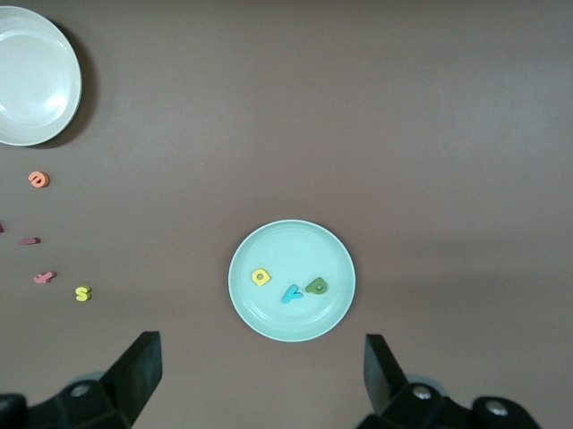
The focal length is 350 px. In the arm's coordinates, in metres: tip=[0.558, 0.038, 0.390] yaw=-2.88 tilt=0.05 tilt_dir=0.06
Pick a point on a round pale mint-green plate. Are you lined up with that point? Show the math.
Round pale mint-green plate: pixel (299, 252)
Spot straight below the gripper: (290, 228)
Gap right in the picture ≈ 0.013 m
Gap up in the picture ≈ -0.040 m
Picture right, in the arm's axes = (cos(yaw), sin(yaw)) = (cos(-2.88), sin(-2.88)) = (-0.966, -0.259)
Picture up, in the arm's axes = (-sin(yaw), cos(yaw)) = (0.259, -0.966)
Move = gap right · picture right + gap up · picture up = 0.013 · (-0.966, -0.259) + (-0.040) · (0.259, -0.966) = (-0.023, 0.035) m
Target = tip + move = (0.558, 0.038) + (-0.023, 0.035) = (0.535, 0.073) m
Length of the move = √((-0.023)² + 0.035²) = 0.042 m
Lined up (within 0.02 m)? 0.042 ≥ 0.02, so no
